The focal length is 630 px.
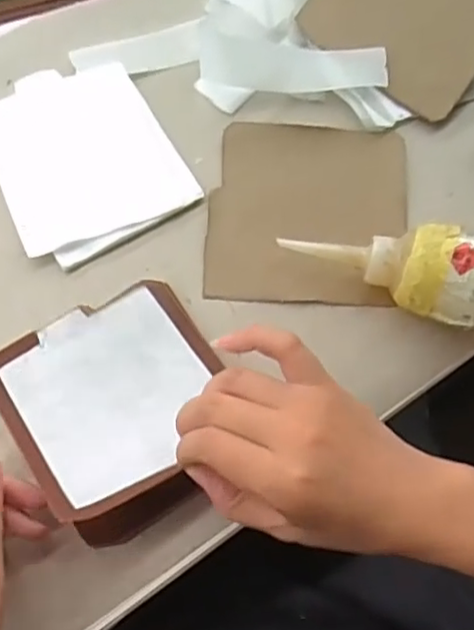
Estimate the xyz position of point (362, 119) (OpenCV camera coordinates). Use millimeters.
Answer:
(85, -133, 451)

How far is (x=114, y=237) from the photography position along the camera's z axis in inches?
16.27

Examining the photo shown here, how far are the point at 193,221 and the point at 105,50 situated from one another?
0.451ft

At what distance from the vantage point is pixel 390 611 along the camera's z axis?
0.489 meters

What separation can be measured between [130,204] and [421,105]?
0.701 feet

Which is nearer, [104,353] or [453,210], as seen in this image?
[104,353]

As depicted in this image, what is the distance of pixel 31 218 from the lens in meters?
0.408

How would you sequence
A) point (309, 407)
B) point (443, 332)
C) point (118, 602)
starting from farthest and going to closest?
1. point (443, 332)
2. point (118, 602)
3. point (309, 407)

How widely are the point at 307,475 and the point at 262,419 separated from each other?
3.3cm

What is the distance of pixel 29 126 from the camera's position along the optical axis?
42.5cm

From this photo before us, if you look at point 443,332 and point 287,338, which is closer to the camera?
point 287,338

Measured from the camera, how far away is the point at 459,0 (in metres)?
0.466

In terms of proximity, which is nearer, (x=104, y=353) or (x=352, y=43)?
(x=104, y=353)

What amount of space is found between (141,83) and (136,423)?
0.773 feet

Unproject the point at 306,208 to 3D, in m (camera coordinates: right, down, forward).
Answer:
(0.046, -0.071, 0.437)

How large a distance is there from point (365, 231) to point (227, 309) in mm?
109

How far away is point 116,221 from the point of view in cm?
41.6

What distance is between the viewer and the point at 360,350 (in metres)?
0.420

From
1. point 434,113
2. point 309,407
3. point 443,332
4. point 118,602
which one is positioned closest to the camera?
point 309,407

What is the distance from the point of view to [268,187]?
43.4 centimetres

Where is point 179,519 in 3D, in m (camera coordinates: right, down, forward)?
(-0.035, 0.124, 0.371)

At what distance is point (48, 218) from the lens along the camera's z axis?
410mm

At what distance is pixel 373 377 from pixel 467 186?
5.90 inches
